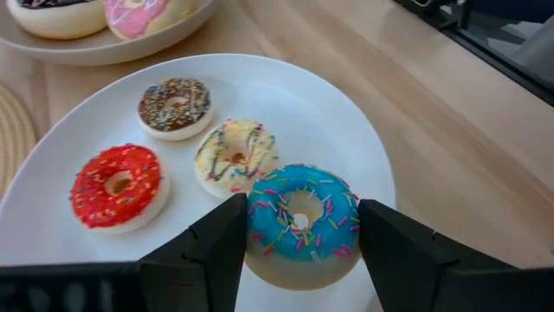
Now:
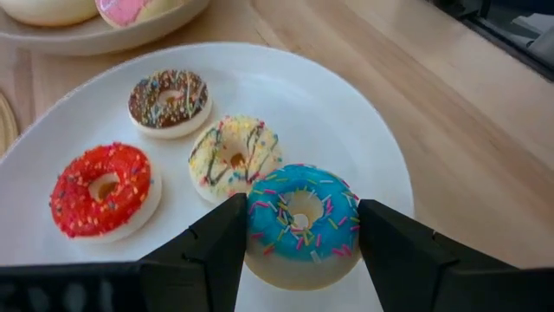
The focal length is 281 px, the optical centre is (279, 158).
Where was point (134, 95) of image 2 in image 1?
[143, 101]
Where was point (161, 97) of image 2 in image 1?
[168, 103]
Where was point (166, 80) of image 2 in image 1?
[172, 87]
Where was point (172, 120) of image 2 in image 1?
[179, 124]
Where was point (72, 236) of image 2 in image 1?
[91, 226]
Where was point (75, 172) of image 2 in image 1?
[92, 169]
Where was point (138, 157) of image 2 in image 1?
[148, 156]
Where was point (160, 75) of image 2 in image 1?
[167, 83]
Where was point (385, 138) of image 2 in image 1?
[371, 137]
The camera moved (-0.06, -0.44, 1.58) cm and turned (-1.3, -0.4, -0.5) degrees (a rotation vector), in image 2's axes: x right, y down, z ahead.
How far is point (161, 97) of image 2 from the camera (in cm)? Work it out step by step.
Same point in image 1: (168, 103)
Lens distortion: small
With the camera's turn undone = (168, 103) rotated by (1.3, 0.4, 0.5) degrees = (170, 96)
Parallax in x = 170 - 161 = 9 px, too small to triangulate
Depth by eye ≈ 16.4 cm
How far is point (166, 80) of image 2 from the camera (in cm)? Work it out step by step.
Same point in image 1: (172, 87)
Lens distortion: small
With the camera's turn undone = (172, 87) rotated by (1.3, 0.4, 0.5) degrees = (174, 79)
Parallax in x = 174 - 166 = 8 px, too small to triangulate
Depth by eye ≈ 17.1 cm
